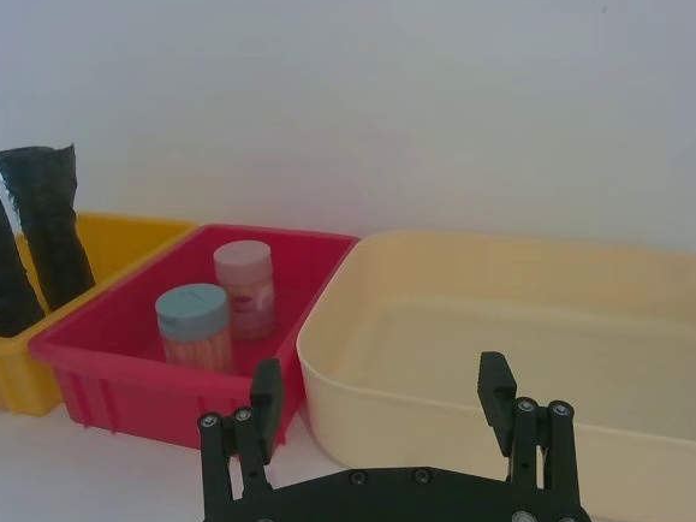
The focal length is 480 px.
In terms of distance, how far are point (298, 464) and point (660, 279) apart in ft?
1.041

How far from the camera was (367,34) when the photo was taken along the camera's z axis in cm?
41.6

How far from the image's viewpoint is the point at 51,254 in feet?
1.313

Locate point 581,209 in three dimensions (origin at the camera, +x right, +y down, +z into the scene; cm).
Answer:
(20.7, -4.5, 41.6)

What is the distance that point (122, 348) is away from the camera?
0.370 m

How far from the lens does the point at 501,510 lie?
101 millimetres

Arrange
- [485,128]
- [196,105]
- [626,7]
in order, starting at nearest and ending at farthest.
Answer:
[626,7] → [485,128] → [196,105]

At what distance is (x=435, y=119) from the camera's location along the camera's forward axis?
428mm

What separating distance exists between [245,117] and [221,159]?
5.8 centimetres

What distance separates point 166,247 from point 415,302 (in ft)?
0.751

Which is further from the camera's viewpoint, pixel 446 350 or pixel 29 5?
pixel 29 5

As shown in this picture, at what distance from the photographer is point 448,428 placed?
0.778 ft

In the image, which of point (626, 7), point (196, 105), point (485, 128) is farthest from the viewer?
point (196, 105)

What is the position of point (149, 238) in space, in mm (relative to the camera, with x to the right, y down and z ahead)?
(-203, -23, 485)

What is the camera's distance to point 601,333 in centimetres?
39.2

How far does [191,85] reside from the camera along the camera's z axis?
0.492 metres

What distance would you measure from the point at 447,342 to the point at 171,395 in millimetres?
217

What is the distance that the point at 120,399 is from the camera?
1.006 ft

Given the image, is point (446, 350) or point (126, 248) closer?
point (446, 350)

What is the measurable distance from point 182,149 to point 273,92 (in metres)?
0.136

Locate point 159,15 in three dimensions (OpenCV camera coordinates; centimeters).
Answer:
(-18.4, -24.0, 46.2)

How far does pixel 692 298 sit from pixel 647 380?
8.5 centimetres
